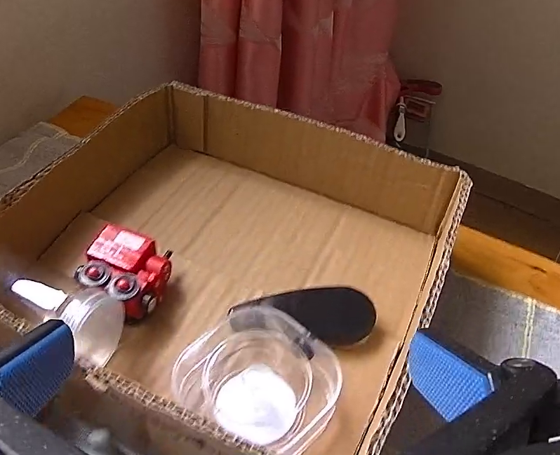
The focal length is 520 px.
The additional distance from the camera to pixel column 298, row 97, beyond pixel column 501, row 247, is 0.361 meters.
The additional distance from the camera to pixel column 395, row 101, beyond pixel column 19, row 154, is 0.729 meters.
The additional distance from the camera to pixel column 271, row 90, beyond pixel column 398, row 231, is 0.311 meters.
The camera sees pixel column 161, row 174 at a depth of 0.418 meters.
